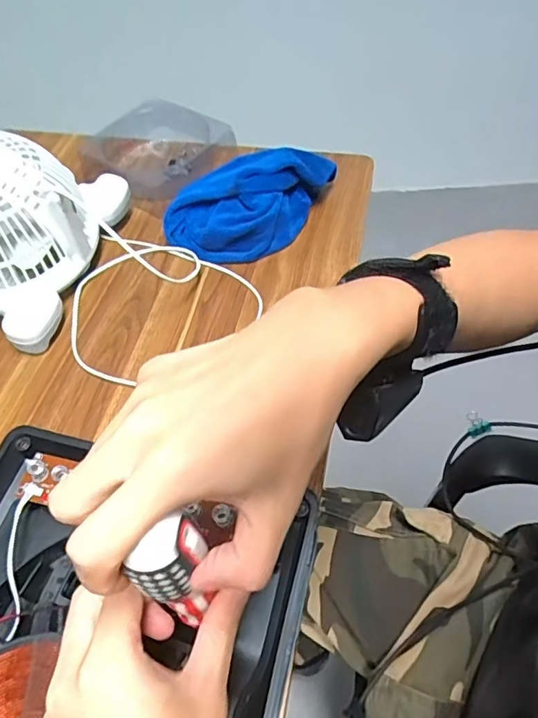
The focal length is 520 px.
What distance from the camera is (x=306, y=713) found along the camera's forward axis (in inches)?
39.11

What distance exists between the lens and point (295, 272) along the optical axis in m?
0.63

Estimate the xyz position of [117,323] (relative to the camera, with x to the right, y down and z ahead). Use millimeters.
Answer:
(-172, -40, 590)

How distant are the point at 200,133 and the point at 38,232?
35.5cm

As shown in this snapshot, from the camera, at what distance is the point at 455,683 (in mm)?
513

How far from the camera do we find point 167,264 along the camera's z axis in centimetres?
66.0

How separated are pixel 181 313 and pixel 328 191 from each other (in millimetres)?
277

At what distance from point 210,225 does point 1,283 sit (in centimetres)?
24.1

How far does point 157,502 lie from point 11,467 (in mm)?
309

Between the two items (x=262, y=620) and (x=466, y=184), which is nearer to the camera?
(x=262, y=620)

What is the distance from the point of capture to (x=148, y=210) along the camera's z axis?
716 mm

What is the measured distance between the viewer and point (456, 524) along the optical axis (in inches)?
22.95

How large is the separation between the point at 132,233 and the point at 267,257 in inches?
7.62

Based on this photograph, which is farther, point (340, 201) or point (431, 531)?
point (340, 201)

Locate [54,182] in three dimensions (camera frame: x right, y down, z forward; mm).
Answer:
(-240, -198, 581)

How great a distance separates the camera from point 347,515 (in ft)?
2.01

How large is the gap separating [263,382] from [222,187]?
45.8cm

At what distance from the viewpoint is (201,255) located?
2.100 ft

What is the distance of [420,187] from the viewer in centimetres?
184.8

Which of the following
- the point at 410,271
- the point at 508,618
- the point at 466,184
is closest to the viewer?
the point at 410,271

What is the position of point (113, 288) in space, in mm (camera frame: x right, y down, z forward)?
(-188, -85, 630)

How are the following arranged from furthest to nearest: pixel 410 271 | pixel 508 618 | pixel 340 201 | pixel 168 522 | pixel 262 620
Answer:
pixel 340 201
pixel 508 618
pixel 262 620
pixel 410 271
pixel 168 522

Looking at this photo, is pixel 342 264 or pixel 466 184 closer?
pixel 342 264
